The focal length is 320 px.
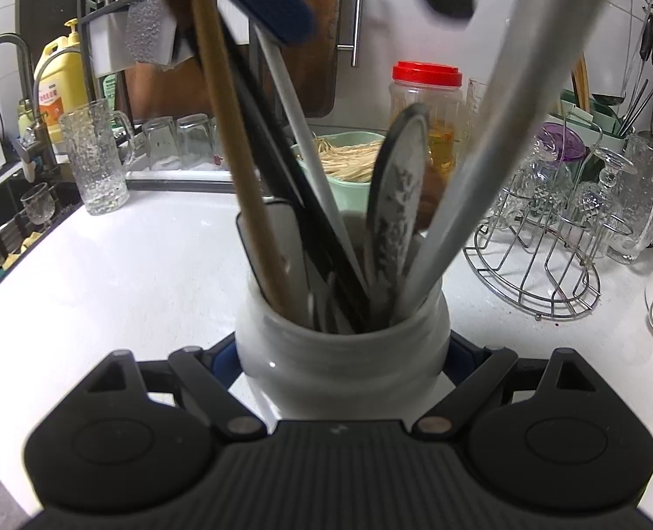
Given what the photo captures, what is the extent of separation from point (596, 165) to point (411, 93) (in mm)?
234

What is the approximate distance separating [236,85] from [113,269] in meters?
0.32

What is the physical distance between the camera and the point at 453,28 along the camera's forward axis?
0.34 m

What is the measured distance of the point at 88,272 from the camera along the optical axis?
11.33 inches

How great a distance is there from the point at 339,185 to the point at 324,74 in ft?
0.64

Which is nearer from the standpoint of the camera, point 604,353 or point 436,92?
point 604,353

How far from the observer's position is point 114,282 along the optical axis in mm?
278

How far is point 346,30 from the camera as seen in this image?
348mm

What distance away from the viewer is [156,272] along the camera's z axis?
0.29 m

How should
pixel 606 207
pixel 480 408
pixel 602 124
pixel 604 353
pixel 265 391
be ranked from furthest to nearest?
pixel 602 124 > pixel 606 207 > pixel 604 353 > pixel 265 391 > pixel 480 408

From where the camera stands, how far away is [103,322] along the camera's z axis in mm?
238

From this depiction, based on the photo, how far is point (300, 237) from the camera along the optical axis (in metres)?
0.08

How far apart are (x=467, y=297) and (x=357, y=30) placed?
354 millimetres

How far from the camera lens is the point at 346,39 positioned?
1.161 feet

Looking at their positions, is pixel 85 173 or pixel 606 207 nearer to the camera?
pixel 606 207

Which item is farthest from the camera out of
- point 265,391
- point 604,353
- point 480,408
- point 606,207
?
point 606,207

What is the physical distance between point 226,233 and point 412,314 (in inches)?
11.40

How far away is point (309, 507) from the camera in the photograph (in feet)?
0.12

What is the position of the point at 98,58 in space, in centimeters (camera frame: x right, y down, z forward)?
(-33.4, -29.1, 30.5)

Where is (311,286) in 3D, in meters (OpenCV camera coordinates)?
(-0.004, 0.006, 0.085)

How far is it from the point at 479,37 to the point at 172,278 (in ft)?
1.63

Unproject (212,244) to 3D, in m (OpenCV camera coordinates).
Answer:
(-0.120, -0.021, 0.325)

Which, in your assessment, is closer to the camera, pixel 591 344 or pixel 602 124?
pixel 591 344
